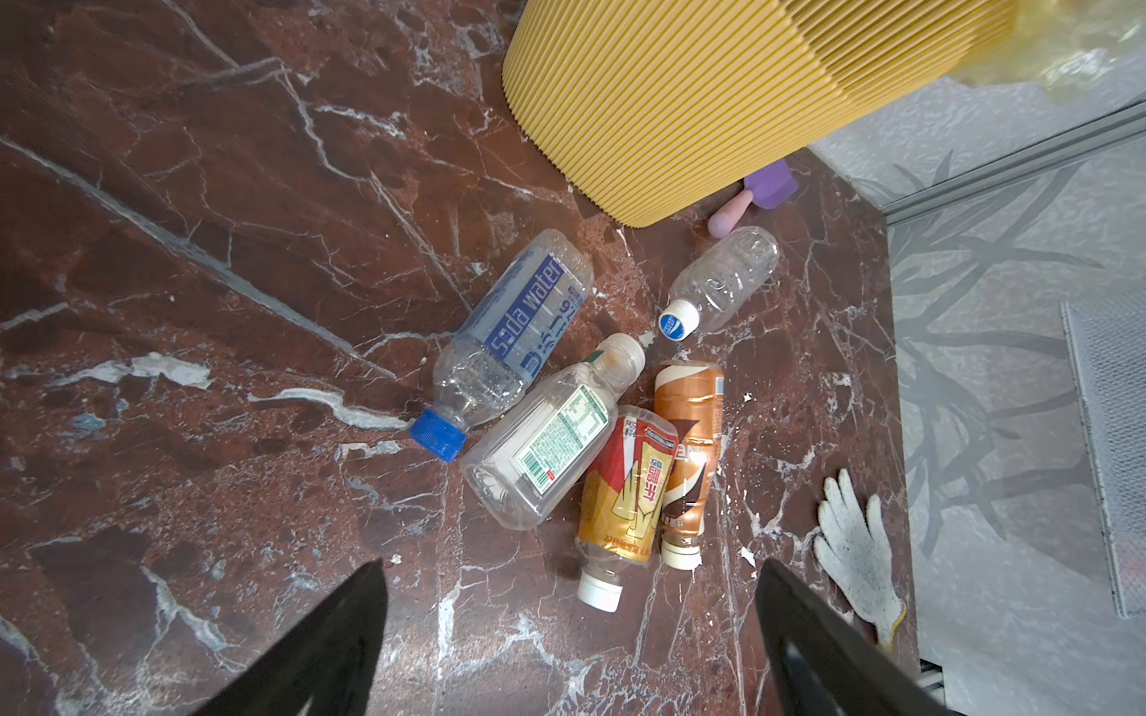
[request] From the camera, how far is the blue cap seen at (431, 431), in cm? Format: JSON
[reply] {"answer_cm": 24.1}
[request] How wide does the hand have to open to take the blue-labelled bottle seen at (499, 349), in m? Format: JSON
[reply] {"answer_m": 0.055}
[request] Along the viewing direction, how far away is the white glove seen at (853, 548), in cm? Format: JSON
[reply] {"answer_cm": 52.3}
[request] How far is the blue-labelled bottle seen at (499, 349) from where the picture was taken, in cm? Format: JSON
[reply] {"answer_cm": 25.3}
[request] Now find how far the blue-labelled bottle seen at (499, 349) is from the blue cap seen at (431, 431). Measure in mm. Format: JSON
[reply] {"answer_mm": 61}
